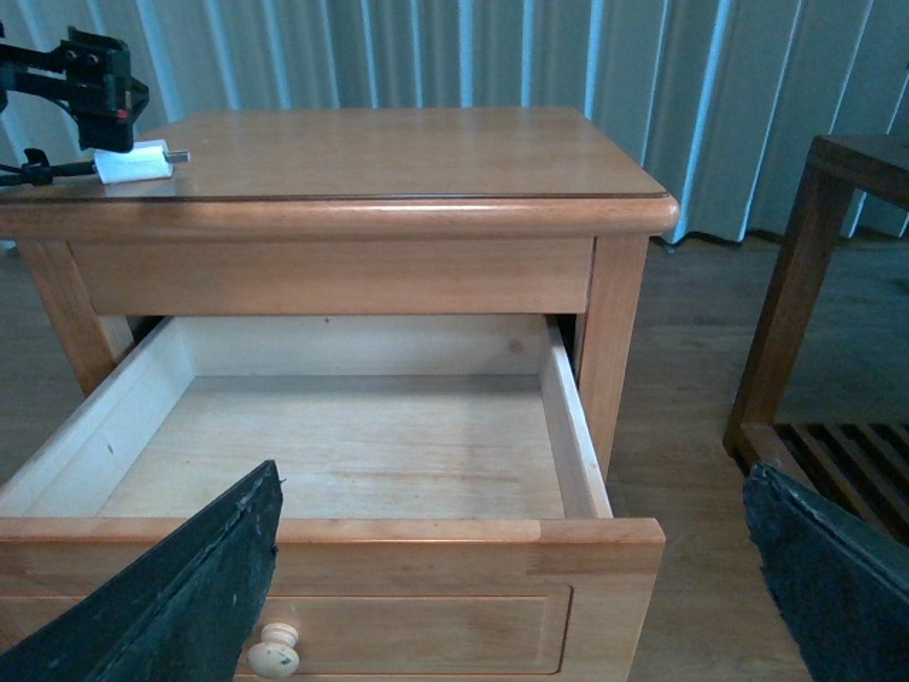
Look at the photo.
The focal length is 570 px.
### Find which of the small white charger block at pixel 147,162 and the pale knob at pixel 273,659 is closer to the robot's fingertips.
The pale knob.

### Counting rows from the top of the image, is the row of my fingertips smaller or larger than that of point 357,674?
Smaller.

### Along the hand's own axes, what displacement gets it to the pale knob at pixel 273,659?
Left 9.6 cm, down 19.5 cm and forward 8.2 cm.

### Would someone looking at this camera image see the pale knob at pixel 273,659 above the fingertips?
No.

